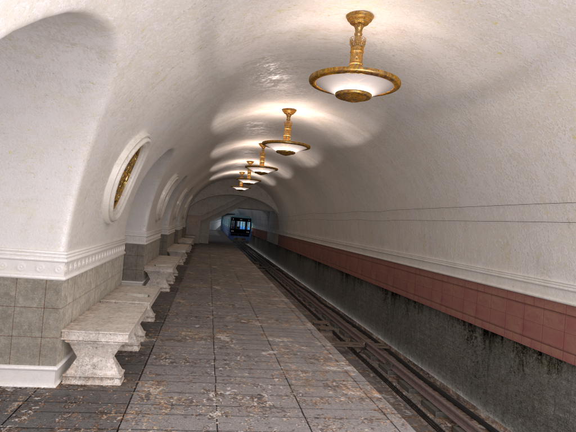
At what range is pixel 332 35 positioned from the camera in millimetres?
6097

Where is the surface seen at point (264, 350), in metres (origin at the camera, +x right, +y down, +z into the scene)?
(-0.30, 1.74, 6.43)

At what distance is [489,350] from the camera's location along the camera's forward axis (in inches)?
302

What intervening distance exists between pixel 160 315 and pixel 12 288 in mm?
3781

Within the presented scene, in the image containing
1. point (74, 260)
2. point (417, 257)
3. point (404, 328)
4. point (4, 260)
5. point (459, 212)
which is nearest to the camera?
point (4, 260)

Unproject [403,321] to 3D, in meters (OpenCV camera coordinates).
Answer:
(2.54, 2.33, 11.03)

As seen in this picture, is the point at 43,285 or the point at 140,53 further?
the point at 43,285

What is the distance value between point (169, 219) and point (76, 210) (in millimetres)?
11898

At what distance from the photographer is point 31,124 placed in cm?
424

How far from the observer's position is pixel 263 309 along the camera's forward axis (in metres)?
9.43

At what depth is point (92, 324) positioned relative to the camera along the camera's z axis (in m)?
4.92

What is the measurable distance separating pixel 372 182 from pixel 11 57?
9.21 meters

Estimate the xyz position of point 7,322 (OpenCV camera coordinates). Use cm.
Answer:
(-251, 96, 447)

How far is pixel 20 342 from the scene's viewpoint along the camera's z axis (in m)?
4.49

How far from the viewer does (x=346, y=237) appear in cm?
1557

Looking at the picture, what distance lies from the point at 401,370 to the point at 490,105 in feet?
16.6

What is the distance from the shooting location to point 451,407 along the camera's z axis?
23.7ft

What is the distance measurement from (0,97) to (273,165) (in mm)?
15526

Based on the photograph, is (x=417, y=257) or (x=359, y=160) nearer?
(x=417, y=257)

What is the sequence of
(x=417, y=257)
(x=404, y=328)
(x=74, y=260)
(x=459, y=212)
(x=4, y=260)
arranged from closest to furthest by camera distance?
(x=4, y=260)
(x=74, y=260)
(x=459, y=212)
(x=417, y=257)
(x=404, y=328)

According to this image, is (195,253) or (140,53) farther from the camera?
(195,253)

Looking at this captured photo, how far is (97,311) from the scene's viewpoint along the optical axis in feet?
18.3

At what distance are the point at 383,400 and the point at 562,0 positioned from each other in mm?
3943
